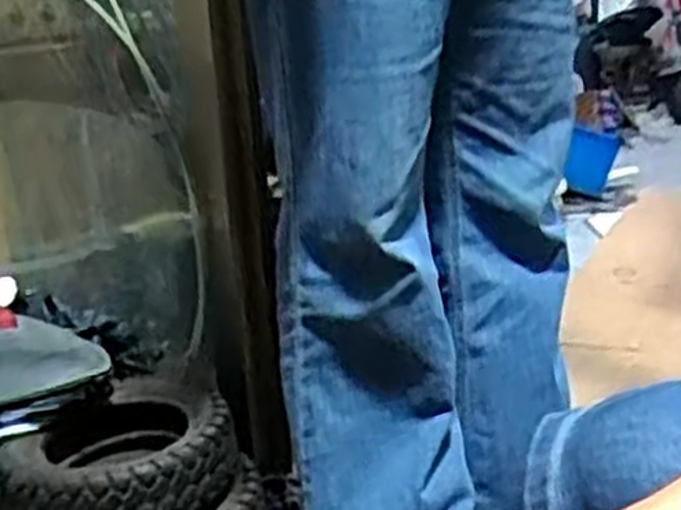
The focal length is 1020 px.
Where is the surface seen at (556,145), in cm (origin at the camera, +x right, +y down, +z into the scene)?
(22.2, -11.1, 106.0)

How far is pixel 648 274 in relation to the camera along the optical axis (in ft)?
6.705

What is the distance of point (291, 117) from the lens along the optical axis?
89.7 centimetres

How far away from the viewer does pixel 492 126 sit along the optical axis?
1031 millimetres

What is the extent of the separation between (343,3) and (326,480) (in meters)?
0.441

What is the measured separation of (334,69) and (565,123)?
0.325 m

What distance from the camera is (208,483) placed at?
3.625 ft

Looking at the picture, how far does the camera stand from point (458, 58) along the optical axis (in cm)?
97.9

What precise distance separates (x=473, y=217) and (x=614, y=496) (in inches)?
24.94

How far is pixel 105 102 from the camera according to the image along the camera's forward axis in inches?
69.06

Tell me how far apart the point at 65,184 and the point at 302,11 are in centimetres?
65.1

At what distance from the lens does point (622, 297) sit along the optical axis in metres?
1.936

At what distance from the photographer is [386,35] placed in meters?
0.852

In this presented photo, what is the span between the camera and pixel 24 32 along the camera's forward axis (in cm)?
161.9

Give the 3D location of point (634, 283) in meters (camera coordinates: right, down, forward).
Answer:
(0.584, 0.057, 2.010)

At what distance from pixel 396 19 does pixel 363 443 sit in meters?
0.396

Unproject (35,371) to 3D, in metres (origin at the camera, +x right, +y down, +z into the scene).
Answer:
(-0.187, 0.072, 0.629)

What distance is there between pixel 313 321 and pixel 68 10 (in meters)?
0.931
